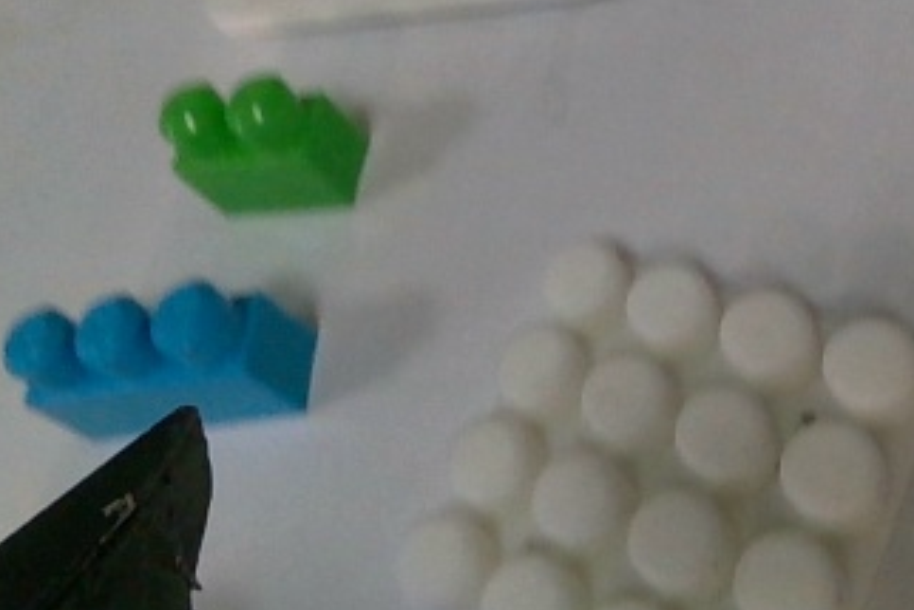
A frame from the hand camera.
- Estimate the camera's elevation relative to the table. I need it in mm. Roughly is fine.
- Roughly 315mm.
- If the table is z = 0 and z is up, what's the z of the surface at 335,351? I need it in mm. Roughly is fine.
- Roughly 0mm.
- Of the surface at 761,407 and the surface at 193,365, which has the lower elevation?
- The surface at 761,407.
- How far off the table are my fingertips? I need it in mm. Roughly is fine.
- Roughly 223mm.
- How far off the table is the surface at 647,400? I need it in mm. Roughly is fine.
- Roughly 22mm.
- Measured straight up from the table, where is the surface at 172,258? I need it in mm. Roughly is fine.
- Roughly 0mm.
